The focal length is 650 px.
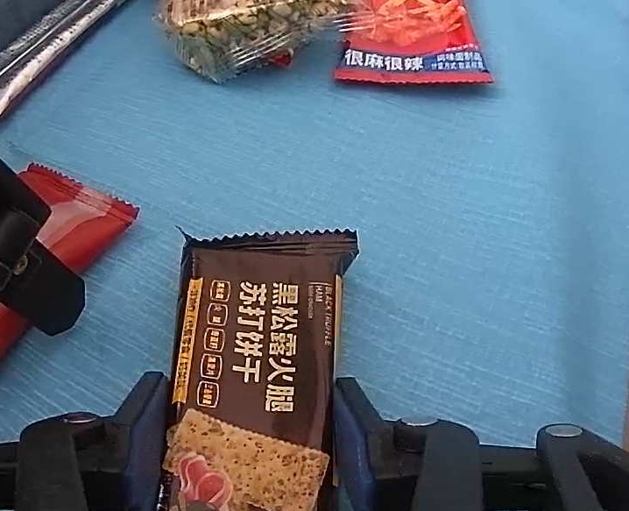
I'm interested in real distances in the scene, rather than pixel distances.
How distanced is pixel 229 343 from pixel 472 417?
73 millimetres

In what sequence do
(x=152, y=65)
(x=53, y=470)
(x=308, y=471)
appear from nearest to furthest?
(x=53, y=470) < (x=308, y=471) < (x=152, y=65)

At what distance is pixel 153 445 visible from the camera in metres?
0.110

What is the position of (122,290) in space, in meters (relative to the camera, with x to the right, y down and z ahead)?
(-0.059, 0.011, 0.196)

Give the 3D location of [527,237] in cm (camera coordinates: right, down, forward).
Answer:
(7.2, -0.6, 21.3)

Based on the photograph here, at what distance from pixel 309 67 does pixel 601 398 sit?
0.574 ft

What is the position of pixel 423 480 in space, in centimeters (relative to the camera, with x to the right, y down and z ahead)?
(1.5, 2.9, 8.1)

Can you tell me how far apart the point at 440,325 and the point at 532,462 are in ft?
0.335

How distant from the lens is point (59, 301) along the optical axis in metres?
0.155

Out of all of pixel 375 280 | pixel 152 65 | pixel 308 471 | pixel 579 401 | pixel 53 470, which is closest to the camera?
pixel 53 470

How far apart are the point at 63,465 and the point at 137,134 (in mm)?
183

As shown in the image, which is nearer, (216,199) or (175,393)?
(175,393)

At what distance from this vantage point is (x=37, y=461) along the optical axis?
0.261 feet

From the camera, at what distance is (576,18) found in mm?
305

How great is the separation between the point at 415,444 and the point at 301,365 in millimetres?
47

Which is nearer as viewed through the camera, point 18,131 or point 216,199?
point 216,199

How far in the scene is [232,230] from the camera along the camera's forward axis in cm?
21.2

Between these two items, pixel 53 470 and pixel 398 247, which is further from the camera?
pixel 398 247

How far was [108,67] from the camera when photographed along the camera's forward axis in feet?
0.895

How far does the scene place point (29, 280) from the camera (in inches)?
5.57

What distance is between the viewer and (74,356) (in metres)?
0.180

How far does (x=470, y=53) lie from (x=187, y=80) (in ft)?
0.398

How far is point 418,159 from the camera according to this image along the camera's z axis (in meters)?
0.235
